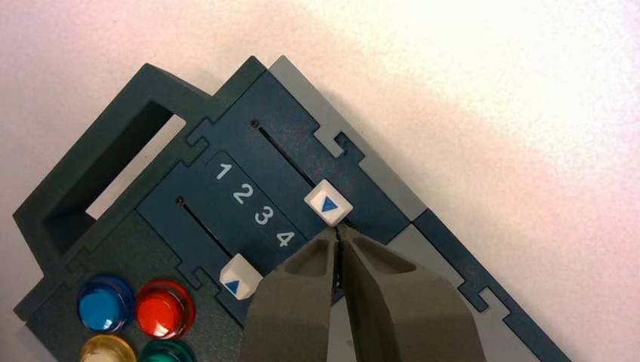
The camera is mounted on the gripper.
Operator: Point (266,199): more than 9 cm from the lens or not? Write 1 for yes and 0 for no.
Robot: 1
Operator: How far back from the lens is point (386,99) (cm)? Round it.
Robot: Its depth is about 23 cm.
Operator: Report the point-to-point distance between point (294,203) and point (386,99). Give it in cm. Round it.
Robot: Straight line: 12 cm.
